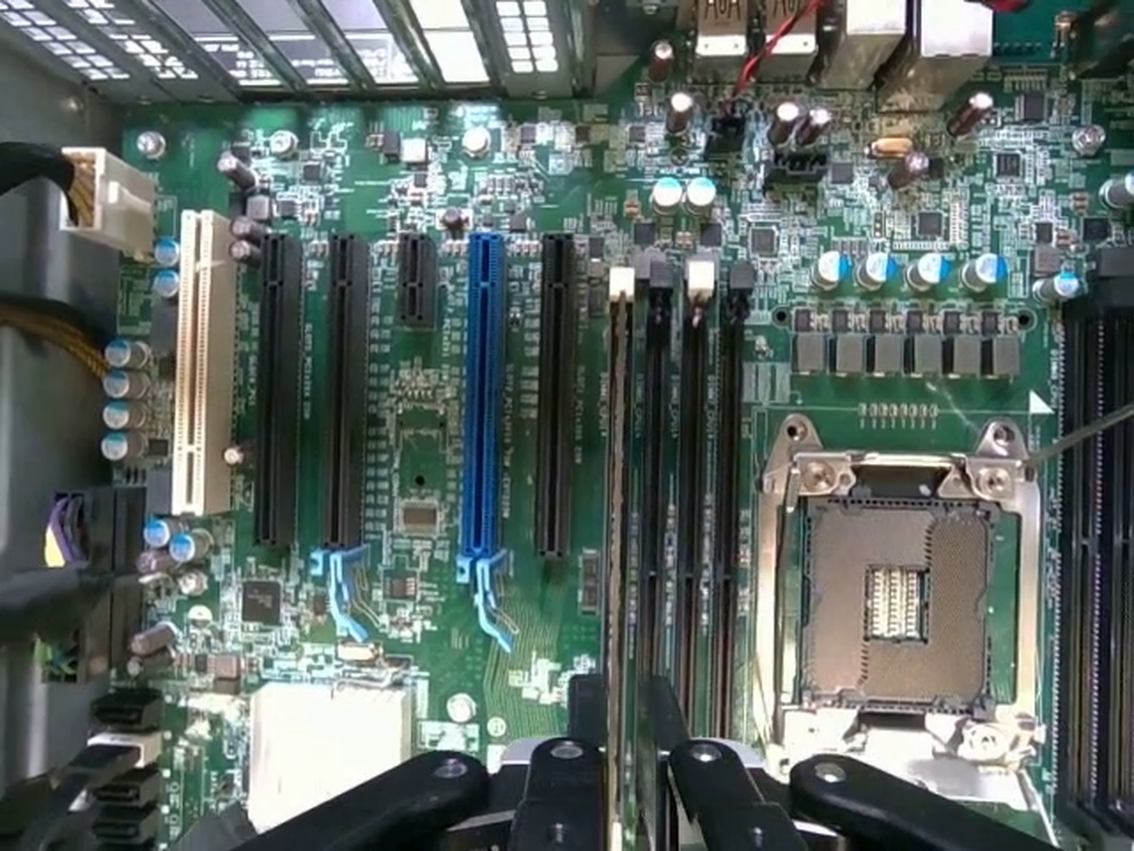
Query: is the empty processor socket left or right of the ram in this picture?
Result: right
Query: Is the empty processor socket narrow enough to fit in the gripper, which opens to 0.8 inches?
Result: no
